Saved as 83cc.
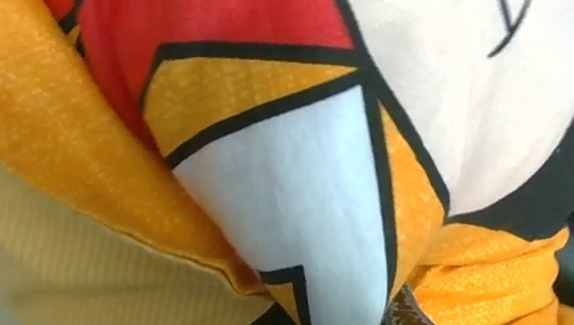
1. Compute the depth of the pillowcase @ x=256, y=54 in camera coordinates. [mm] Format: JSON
{"answer_mm": 82}
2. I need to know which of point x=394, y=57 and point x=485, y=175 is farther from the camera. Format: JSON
{"answer": "point x=485, y=175"}
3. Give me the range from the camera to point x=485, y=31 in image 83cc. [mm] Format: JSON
{"answer_mm": 95}
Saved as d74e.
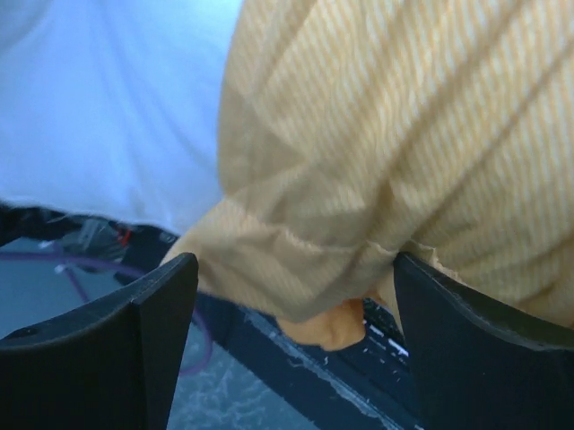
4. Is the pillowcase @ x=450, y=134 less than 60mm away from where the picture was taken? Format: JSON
{"answer": false}
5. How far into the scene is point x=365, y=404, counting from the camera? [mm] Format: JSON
{"answer_mm": 337}
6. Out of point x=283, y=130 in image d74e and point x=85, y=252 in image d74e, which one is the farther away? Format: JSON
{"answer": "point x=85, y=252 in image d74e"}
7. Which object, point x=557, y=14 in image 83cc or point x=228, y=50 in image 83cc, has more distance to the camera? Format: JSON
{"answer": "point x=557, y=14 in image 83cc"}
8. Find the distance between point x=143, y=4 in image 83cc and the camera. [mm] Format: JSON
{"answer_mm": 91}
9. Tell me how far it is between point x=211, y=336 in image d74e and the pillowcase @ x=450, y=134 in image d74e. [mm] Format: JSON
{"answer_mm": 334}
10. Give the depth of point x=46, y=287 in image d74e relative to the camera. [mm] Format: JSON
{"answer_mm": 441}
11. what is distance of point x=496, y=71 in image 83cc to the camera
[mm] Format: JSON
{"answer_mm": 100}
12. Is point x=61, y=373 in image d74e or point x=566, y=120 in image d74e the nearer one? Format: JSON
{"answer": "point x=61, y=373 in image d74e"}
